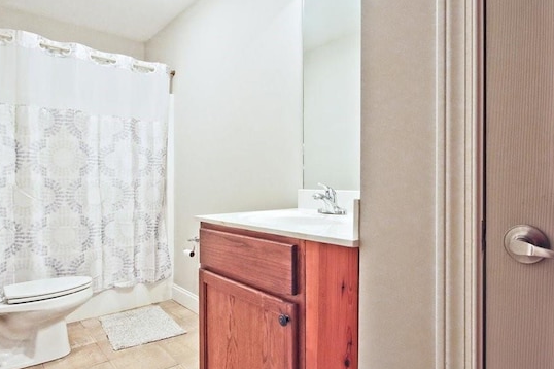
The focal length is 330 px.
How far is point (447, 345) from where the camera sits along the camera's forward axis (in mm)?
714

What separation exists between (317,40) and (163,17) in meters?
1.73

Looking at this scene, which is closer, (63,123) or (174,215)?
(63,123)

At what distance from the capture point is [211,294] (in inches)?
53.5

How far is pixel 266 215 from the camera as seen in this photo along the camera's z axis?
1.52m

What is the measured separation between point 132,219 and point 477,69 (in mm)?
2600

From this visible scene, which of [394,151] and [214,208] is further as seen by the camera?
[214,208]

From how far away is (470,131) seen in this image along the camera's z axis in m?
0.70

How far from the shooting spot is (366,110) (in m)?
0.87

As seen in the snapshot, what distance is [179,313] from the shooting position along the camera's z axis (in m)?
2.60

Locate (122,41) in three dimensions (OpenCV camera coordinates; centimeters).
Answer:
(-149, -137, 320)

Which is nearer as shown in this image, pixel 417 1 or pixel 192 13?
pixel 417 1

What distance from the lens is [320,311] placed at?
3.14 feet

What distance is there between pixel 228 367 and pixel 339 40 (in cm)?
154

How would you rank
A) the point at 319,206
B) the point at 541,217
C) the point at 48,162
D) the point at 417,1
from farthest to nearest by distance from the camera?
the point at 48,162 → the point at 319,206 → the point at 417,1 → the point at 541,217

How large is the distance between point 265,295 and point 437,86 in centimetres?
79

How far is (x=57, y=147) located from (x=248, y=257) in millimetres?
1959

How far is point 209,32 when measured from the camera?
2.46 m

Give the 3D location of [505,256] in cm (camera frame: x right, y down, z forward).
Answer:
(46, 15, 69)

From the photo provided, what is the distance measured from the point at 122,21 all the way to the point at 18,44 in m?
0.93

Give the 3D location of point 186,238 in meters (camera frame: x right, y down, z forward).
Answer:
(-0.73, 0.44, 2.71)

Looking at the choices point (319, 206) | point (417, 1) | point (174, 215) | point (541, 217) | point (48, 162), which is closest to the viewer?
point (541, 217)

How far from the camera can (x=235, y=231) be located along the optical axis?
1.26 metres
